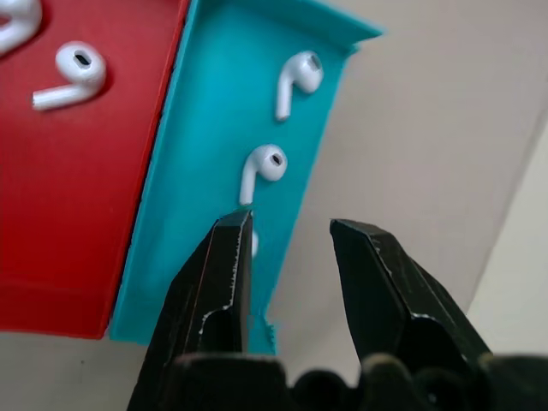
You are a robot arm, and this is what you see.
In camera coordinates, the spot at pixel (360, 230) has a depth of 8.2 centimeters.
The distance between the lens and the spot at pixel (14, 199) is 13.4 centimeters.
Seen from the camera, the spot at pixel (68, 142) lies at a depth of 13.4 centimeters.
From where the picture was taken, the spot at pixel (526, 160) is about 21.5 centimeters away.
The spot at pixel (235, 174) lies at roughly 15.6 centimeters from the camera.
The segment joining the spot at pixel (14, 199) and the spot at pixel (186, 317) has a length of 11.6 centimeters.
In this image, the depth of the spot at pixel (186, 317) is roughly 6.1 centimeters.
